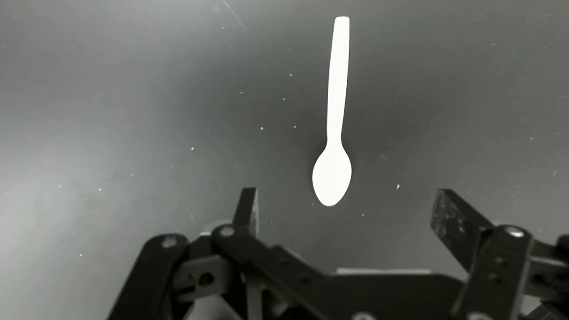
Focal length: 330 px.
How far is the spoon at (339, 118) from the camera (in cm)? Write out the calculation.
True size ≈ 12.3 cm
Edge pixels: (327, 205), (349, 55)
Size in the image = √((349 − 327)² + (205 − 55)²) = 152 px
Distance from the camera = focal length × true size ÷ size in the image = 330 × 12.3 ÷ 152 = 26.7 cm
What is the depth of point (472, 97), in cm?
26.0
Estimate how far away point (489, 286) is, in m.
0.081
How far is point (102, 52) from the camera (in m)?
0.228
